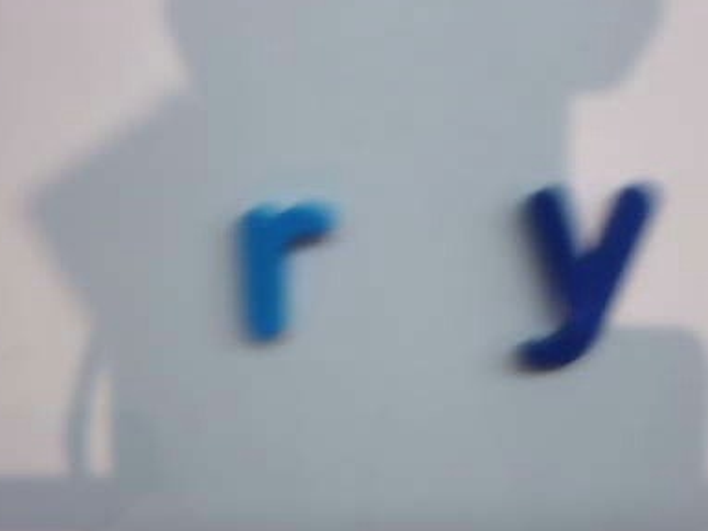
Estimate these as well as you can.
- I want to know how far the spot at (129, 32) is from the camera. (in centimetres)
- 15.7 centimetres.
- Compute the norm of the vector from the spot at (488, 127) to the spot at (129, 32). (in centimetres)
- I get 6.6 centimetres.
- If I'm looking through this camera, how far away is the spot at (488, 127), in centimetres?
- Approximately 15.2 centimetres.
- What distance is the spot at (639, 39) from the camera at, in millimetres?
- Maybe 149 millimetres.
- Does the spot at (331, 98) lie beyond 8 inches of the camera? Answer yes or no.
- no
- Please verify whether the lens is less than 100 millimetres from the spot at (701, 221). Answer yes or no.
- no
